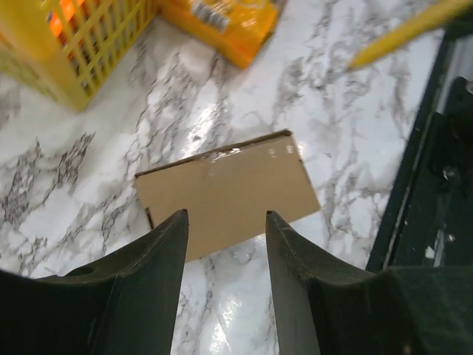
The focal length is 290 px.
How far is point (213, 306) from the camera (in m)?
0.32
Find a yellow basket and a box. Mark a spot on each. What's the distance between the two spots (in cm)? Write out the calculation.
Yellow basket: pixel (61, 46), depth ≈ 22.2 cm
Box: pixel (227, 186), depth ≈ 30.2 cm
Offset in the image plane ≈ 16.7 cm
Depth offset = 30.2 - 22.2 = 8.0 cm
Total distance = √(offset in the image plane² + depth offset²) = √(16.7² + 8.0²) = 18.5 cm
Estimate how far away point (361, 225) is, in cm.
39.2
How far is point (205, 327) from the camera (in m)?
0.32
